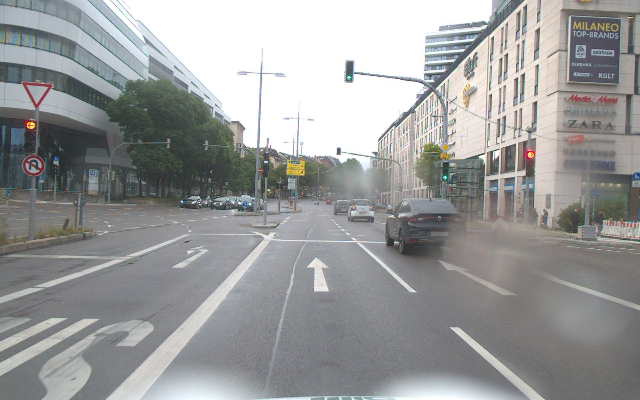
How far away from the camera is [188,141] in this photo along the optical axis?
7096 cm

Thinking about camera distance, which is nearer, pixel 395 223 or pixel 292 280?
pixel 292 280

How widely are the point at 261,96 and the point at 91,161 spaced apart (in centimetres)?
3718

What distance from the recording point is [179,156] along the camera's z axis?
253 ft

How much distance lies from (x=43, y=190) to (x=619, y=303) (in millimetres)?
57414

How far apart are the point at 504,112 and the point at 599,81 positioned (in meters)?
14.0

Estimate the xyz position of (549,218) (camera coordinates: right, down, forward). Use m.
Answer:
(19.14, 1.80, 45.85)

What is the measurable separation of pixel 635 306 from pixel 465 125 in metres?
68.2

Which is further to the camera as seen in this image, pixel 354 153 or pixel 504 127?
pixel 504 127

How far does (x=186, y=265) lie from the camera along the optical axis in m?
12.0

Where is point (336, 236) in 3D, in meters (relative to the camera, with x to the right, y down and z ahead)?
(0.45, 1.54, 21.57)

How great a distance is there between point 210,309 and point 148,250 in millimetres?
8121

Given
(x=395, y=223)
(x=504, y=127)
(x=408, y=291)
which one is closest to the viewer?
(x=408, y=291)

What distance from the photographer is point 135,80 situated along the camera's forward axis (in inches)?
3128

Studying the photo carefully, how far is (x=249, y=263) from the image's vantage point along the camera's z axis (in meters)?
12.5

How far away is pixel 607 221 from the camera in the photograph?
35679 mm

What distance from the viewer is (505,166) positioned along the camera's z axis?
57.7 metres

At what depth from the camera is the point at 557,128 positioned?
45087 mm

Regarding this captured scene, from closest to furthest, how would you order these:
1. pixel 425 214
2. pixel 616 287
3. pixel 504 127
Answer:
pixel 616 287 < pixel 425 214 < pixel 504 127

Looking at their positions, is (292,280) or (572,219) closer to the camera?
(292,280)

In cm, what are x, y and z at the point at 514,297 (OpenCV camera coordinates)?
(307, 156, 876)

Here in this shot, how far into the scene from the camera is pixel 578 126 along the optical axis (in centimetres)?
4509

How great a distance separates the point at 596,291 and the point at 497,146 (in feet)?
174
